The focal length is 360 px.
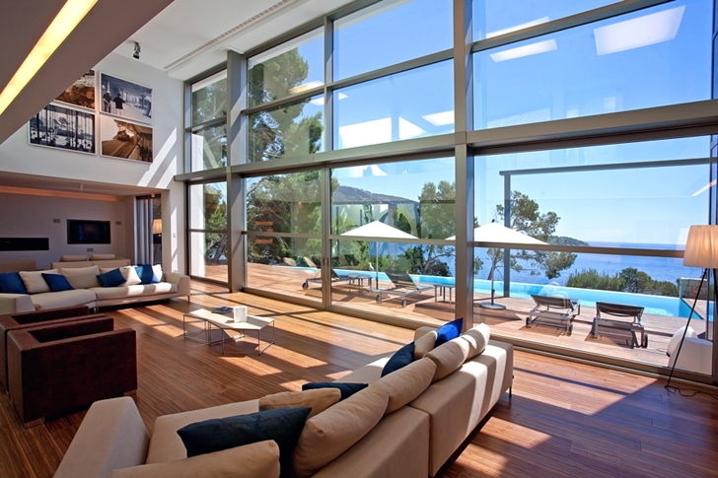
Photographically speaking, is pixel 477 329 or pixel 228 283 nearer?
pixel 477 329

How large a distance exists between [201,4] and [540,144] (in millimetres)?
5845

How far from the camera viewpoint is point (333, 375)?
384 centimetres

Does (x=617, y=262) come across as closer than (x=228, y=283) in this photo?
Yes

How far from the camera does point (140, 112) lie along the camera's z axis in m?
8.75

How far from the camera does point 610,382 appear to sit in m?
3.77

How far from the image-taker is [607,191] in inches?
165

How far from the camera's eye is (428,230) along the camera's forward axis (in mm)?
5582

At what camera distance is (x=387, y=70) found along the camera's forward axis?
19.2 ft

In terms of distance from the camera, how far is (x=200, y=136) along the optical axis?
9500 mm

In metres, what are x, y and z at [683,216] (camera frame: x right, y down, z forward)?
(3.43, -0.24, 3.82)

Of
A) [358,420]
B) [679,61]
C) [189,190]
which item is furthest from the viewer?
[189,190]

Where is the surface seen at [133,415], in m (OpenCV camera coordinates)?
(-1.23, 0.96, 1.98)

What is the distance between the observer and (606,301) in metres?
4.30

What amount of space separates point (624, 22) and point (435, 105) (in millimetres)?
2332

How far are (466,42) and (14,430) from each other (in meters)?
6.19

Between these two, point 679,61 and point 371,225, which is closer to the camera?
point 679,61

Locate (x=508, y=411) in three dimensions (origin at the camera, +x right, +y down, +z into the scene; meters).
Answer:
(1.30, 1.50, 3.15)

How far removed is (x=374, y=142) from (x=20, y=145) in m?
6.82

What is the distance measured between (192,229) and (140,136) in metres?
2.59

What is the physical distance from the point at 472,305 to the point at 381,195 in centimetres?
231

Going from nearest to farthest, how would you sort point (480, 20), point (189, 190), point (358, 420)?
1. point (358, 420)
2. point (480, 20)
3. point (189, 190)

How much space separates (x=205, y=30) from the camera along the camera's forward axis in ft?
23.1
